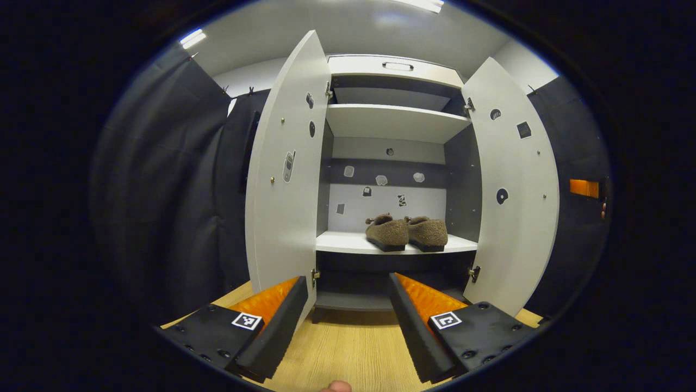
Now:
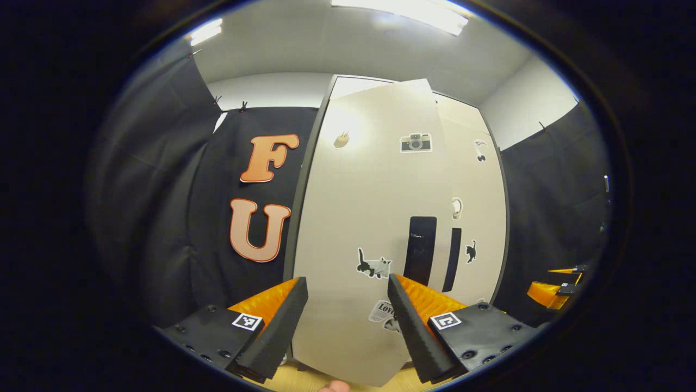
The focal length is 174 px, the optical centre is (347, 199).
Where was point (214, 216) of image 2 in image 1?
[238, 188]
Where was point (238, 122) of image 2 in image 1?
[249, 105]
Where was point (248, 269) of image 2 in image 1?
hidden
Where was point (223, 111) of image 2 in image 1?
[232, 98]
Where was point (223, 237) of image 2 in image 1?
hidden
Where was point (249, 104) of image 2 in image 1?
[256, 88]
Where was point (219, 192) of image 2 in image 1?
[240, 167]
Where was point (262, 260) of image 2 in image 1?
hidden
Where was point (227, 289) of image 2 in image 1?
hidden
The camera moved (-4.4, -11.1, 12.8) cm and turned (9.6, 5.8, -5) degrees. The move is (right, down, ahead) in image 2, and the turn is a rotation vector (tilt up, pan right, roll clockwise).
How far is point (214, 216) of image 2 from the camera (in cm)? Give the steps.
Match in image 1: (238, 188)
Lens distortion: too large to triangulate
Depth by eye ≈ 78.2 cm
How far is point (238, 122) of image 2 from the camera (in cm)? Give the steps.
Match in image 1: (249, 105)
Lens distortion: too large to triangulate
Depth by eye ≈ 95.0 cm
